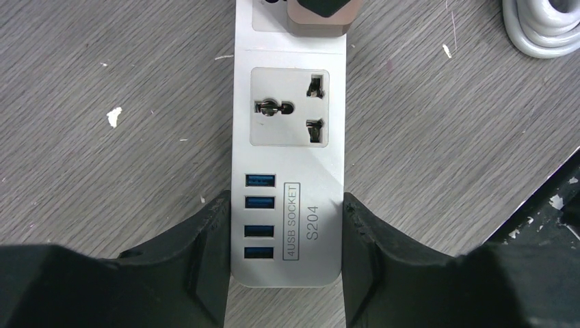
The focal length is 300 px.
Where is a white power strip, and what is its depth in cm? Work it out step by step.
Location: (291, 67)
Endpoints: (285, 286), (290, 34)
Size in the image = √((290 − 285)² + (286 − 34)²) = 252 px
Actual size ≈ 10.7 cm
Distance = focal length × actual size ÷ size in the image = 300 × 10.7 ÷ 252 = 12.7 cm
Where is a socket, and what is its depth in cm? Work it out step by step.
Location: (295, 96)
Endpoints: (249, 106), (328, 108)
Size in the image = √((328 − 249)² + (108 − 106)²) = 79 px
Actual size ≈ 3.4 cm
Distance = focal length × actual size ÷ size in the image = 300 × 3.4 ÷ 79 = 12.9 cm
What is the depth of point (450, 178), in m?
0.17
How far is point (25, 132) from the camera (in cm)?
14.9
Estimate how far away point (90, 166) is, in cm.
15.2
